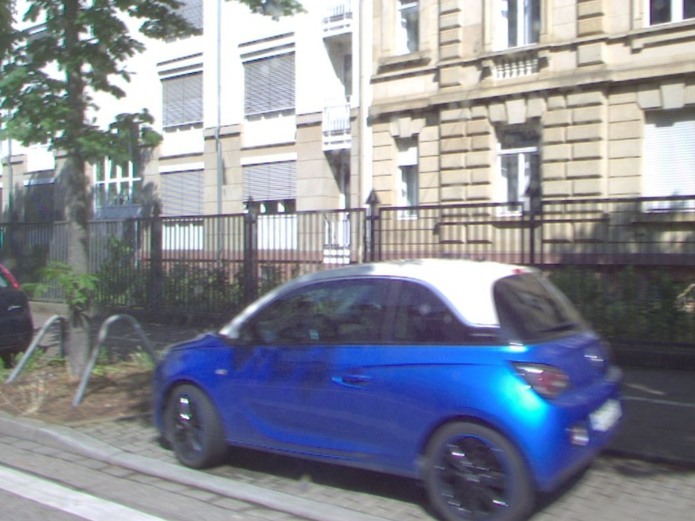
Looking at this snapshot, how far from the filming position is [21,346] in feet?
30.4

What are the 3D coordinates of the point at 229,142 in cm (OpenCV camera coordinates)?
(-353, -342, 2027)

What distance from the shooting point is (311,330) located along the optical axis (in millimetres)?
4881

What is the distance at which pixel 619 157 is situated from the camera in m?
13.3

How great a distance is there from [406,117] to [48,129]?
10647mm

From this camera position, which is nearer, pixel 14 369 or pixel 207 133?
pixel 14 369

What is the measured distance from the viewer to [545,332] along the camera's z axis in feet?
12.6

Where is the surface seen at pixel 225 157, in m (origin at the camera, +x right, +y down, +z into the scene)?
(-3.68, -3.00, 20.41)

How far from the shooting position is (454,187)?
1544 cm

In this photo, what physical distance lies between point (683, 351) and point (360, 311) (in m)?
4.33

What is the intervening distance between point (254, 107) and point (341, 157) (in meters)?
3.22

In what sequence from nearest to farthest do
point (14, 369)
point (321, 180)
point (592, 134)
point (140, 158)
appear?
point (14, 369)
point (592, 134)
point (321, 180)
point (140, 158)

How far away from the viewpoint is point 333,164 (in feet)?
60.4

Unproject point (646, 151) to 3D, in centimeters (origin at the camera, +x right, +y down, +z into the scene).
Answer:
(620, -217, 1314)

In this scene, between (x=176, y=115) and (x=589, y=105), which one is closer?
(x=589, y=105)

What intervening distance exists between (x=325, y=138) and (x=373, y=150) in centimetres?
167

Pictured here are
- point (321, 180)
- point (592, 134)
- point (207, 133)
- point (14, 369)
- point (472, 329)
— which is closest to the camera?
point (472, 329)

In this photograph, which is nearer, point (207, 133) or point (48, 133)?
point (48, 133)

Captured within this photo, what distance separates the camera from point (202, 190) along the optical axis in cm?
2106

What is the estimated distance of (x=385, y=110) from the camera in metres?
16.6

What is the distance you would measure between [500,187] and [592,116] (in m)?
2.61

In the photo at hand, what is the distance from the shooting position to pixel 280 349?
4517mm

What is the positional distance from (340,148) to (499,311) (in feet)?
46.7
